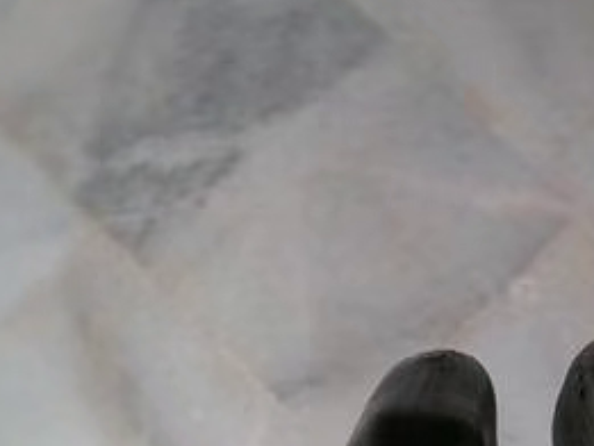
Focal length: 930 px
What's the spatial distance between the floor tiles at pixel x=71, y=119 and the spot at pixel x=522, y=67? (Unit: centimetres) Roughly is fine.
Approx. 34cm
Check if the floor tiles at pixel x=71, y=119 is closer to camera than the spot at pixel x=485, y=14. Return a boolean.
False
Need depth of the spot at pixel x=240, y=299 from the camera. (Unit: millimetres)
Approx. 698mm
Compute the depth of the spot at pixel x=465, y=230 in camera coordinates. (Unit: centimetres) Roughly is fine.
Approx. 64cm
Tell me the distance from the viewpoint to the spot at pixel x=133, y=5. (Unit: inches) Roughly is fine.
Approx. 29in
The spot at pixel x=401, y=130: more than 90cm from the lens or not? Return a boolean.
False
